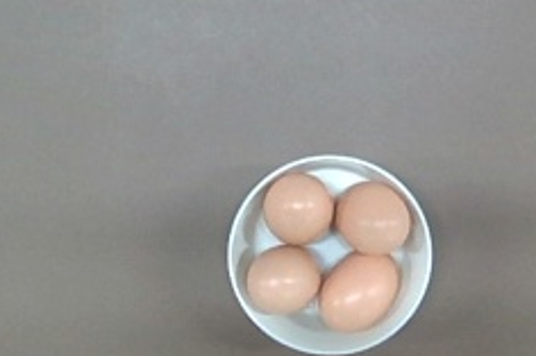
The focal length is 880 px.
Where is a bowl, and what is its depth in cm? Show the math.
Location: (298, 332)
Opposite edges: (228, 255), (430, 255)
Size in the image = 430 - 228 = 202 px
True size ≈ 12.1 cm
Distance from the camera = focal length × true size / size in the image = 880 × 12.1 / 202 = 52.7 cm
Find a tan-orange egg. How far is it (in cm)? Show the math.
Location: (298, 202)
Opposite edges: (298, 173), (298, 243)
Size in the image = 243 - 173 = 70 px
True size ≈ 4.1 cm
Distance from the camera = focal length × true size / size in the image = 880 × 4.1 / 70 = 51.5 cm
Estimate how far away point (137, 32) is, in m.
0.547
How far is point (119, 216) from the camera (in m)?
0.560
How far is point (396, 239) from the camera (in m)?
0.509
